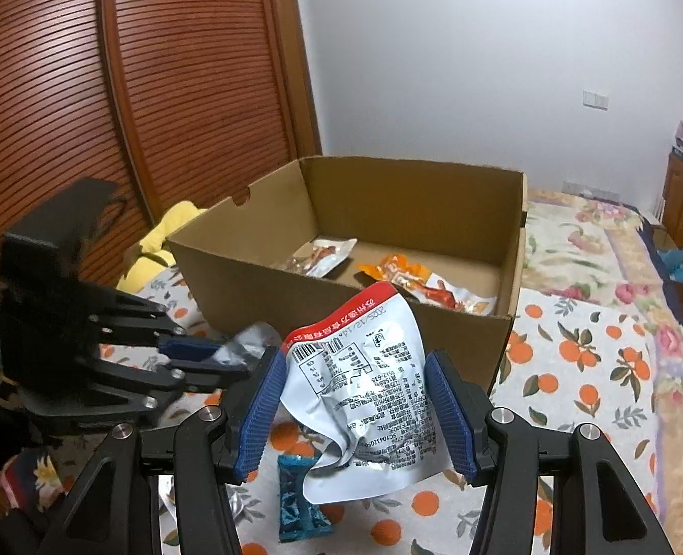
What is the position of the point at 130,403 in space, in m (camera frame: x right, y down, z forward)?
(-0.102, 0.061, 0.116)

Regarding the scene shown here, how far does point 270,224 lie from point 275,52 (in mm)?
1062

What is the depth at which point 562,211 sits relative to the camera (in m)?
0.960

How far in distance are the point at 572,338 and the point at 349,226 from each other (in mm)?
324

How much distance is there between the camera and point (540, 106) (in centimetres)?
137.4

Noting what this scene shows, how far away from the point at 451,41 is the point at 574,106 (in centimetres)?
83.9

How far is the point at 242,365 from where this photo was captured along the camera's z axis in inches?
6.89

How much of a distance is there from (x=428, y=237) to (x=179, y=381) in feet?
1.082

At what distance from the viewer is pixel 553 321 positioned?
266 millimetres

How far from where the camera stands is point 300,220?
1.437ft

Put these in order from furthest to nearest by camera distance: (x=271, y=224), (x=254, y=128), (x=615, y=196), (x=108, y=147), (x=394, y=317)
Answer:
(x=615, y=196) > (x=254, y=128) > (x=108, y=147) > (x=271, y=224) > (x=394, y=317)

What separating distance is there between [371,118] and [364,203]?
188.6cm

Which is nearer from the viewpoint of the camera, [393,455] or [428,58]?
[393,455]

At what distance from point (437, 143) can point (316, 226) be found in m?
1.759

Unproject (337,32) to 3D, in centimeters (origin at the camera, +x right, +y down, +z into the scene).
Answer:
(-4.5, -168.1, 166.2)

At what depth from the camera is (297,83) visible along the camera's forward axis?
1.841 meters

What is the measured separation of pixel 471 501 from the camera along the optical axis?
0.157 m

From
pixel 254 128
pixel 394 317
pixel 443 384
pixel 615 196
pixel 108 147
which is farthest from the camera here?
pixel 615 196

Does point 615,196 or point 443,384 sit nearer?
point 443,384

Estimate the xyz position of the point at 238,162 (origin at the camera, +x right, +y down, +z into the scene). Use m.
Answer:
(-0.381, -0.418, 1.049)

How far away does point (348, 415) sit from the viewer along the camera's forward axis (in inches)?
4.11

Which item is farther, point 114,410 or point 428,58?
point 428,58

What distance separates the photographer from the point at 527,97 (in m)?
1.384
